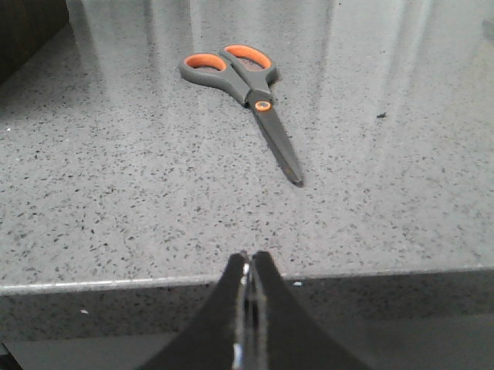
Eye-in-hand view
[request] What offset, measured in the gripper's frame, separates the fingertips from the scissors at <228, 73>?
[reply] left: 0.6 inches, then up: 1.6 inches, then forward: 8.6 inches
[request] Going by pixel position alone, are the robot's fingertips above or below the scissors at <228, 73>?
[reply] below
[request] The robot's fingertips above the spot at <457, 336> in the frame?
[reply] yes
